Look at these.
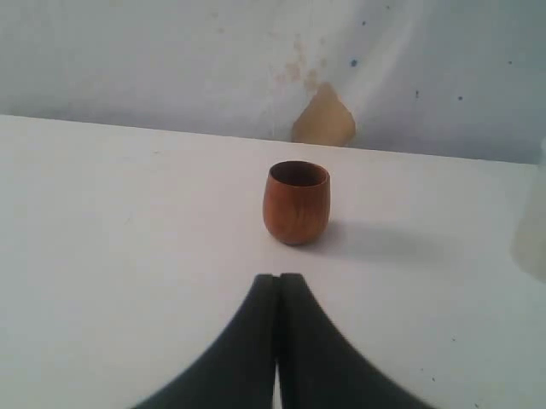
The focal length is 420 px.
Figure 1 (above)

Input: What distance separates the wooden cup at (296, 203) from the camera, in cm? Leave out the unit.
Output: 42.2
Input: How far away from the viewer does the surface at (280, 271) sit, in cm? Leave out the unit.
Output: 41.9
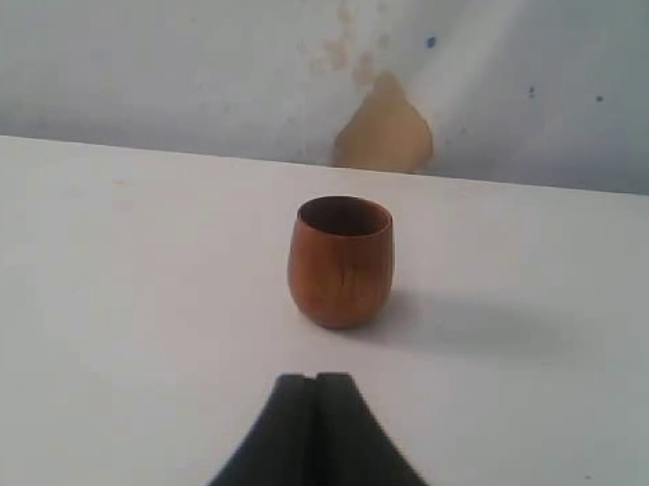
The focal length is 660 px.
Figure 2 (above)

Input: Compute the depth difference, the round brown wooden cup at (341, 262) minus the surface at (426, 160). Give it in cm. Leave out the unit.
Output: -32.9
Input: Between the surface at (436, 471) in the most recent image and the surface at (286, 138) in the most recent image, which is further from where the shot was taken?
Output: surface at (286, 138) in the most recent image
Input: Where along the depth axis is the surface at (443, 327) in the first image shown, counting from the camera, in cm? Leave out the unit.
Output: 36.4
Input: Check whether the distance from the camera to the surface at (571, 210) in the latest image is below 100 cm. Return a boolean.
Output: true
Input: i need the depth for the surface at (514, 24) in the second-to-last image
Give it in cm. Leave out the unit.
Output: 63.1
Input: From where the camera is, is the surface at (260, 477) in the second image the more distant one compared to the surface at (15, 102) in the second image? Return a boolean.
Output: false
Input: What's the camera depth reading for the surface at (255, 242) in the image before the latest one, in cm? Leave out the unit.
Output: 46.2
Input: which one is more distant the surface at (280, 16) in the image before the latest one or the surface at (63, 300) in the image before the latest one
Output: surface at (280, 16) in the image before the latest one
